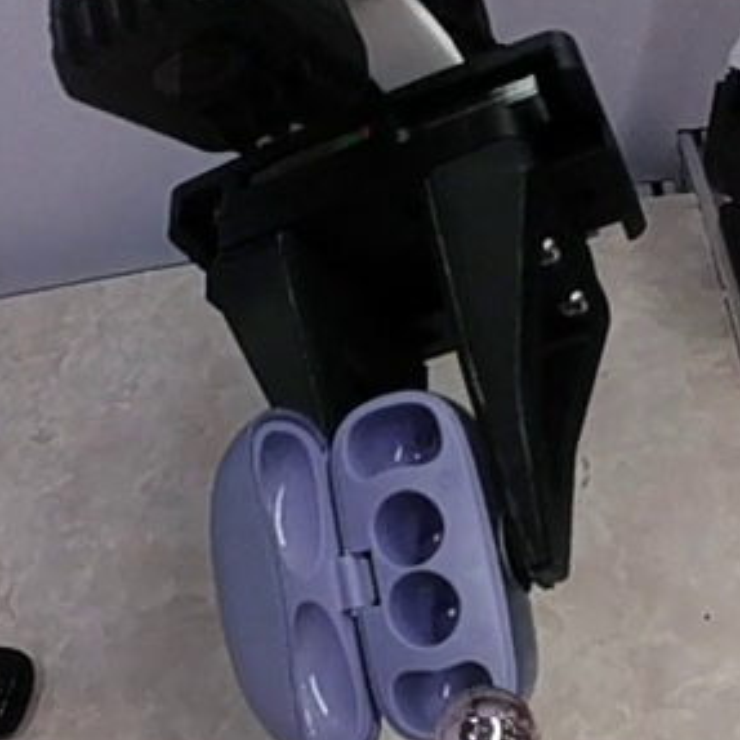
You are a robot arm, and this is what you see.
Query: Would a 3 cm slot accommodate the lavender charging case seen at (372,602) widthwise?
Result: no
